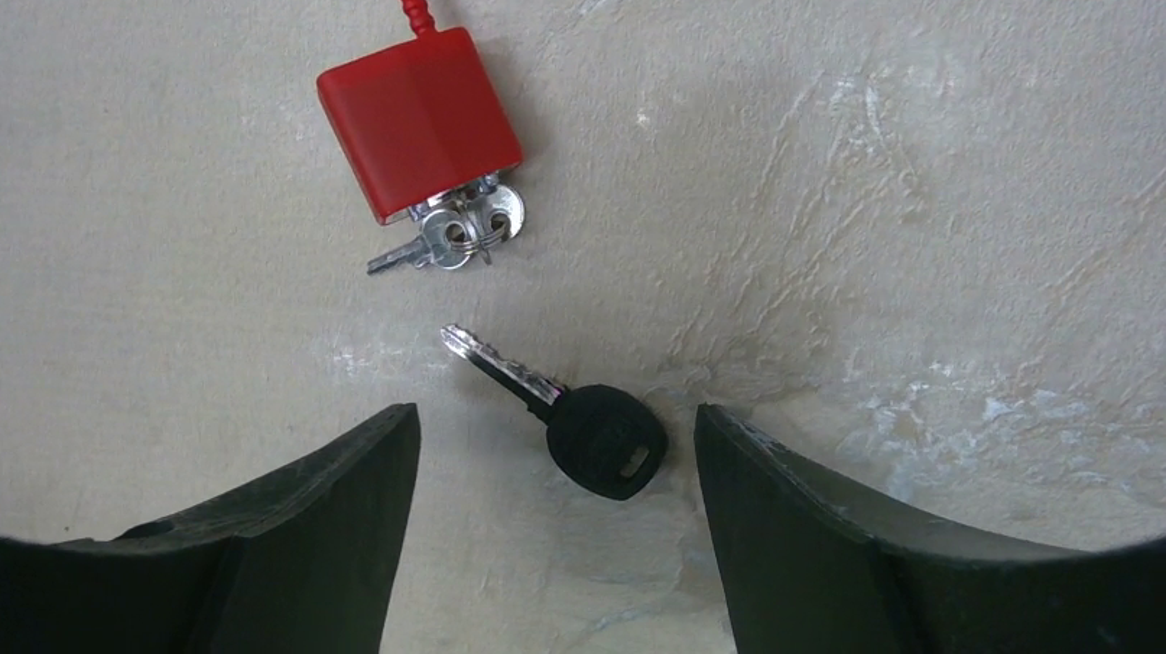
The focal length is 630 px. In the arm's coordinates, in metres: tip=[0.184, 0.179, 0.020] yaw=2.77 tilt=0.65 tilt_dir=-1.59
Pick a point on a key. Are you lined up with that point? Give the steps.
Key: pixel (606, 436)
Where the gripper would land, going straight down: (564, 416)
Gap right in the image ≈ 0.010 m
Gap up in the image ≈ -0.005 m
Image right, in the arm's axes = (cos(yaw), sin(yaw)) = (cos(2.77), sin(2.77)) = (-0.932, 0.363)
Image up, in the arm's axes = (-sin(yaw), cos(yaw)) = (-0.363, -0.932)
Move = gap right × image right + gap up × image up = 0.010 × (-0.932, 0.363) + (-0.005) × (-0.363, -0.932) = (-0.008, 0.008) m
New position = tip + move = (0.184, 0.179) + (-0.008, 0.008) = (0.176, 0.187) m
Distance to move = √((-0.008)² + 0.008²) = 0.011 m
Lined up (within 0.02 m)? 0.011 < 0.02, so yes
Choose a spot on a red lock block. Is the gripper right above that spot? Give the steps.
Red lock block: pixel (424, 130)
Where the gripper would land, going straight down: (564, 416)
Gap right in the image ≈ -0.024 m
Gap up in the image ≈ 0.067 m
Image right, in the arm's axes = (cos(yaw), sin(yaw)) = (cos(2.77), sin(2.77)) = (-0.932, 0.363)
Image up, in the arm's axes = (-sin(yaw), cos(yaw)) = (-0.363, -0.932)
Move = gap right × image right + gap up × image up = -0.024 × (-0.932, 0.363) + 0.067 × (-0.363, -0.932) = (-0.002, -0.071) m
New position = tip + move = (0.184, 0.179) + (-0.002, -0.071) = (0.182, 0.108) m
Distance to move = √((-0.002)² + (-0.071)²) = 0.071 m
Lined up (within 0.02 m)? 0.071 ≥ 0.02, so no
